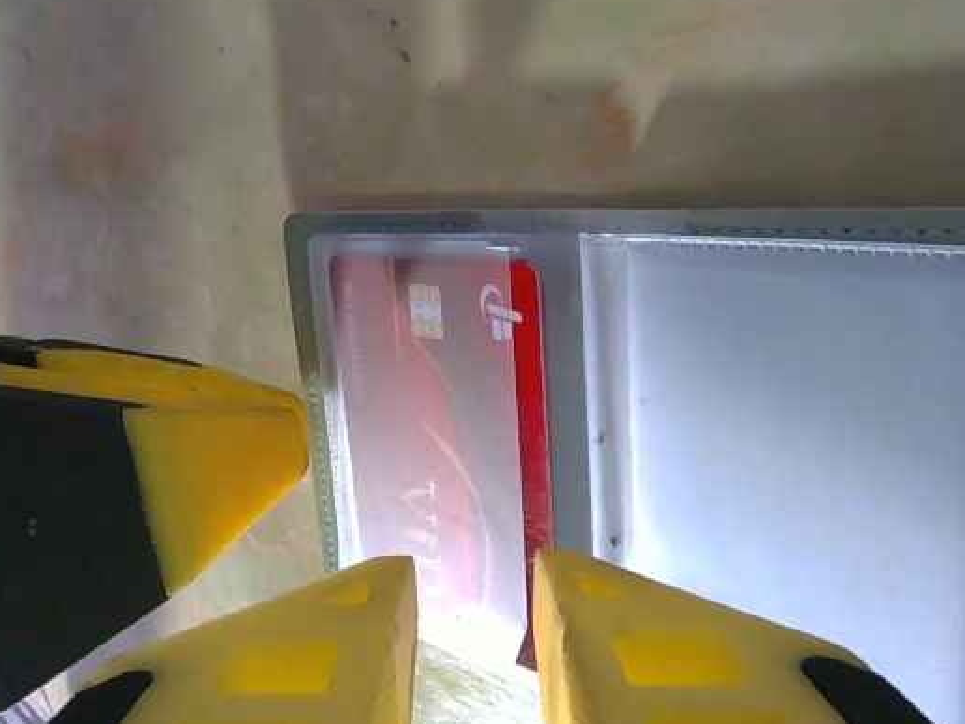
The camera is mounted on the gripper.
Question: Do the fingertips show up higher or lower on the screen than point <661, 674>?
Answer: higher

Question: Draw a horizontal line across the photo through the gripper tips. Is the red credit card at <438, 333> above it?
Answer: yes

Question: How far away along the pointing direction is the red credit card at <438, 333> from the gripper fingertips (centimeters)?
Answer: 6.3

